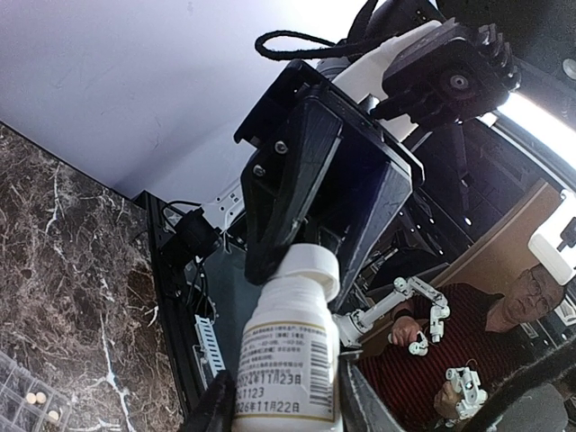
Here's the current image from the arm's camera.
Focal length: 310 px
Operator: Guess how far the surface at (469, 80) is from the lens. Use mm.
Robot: About 91 mm.
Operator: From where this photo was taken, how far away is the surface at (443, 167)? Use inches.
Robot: It's 174 in away.
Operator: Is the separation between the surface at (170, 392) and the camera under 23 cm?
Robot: no
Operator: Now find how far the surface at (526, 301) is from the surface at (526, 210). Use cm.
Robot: Roughly 191 cm.
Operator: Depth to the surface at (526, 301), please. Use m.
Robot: It's roughly 0.76 m from the lens.
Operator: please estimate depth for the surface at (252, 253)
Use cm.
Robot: I'd estimate 12 cm.
